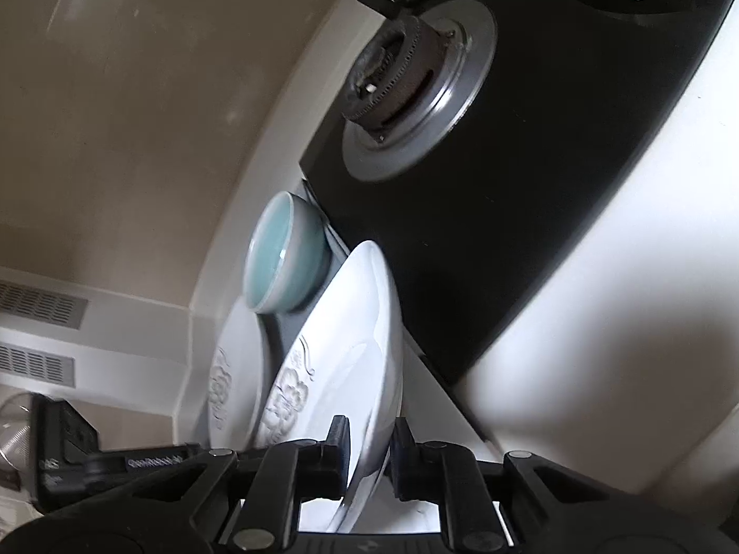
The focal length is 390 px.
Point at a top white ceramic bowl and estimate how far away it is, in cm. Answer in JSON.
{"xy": [287, 247], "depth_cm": 31.0}
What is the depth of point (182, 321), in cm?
65.8
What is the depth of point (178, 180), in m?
0.520
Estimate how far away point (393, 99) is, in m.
0.260
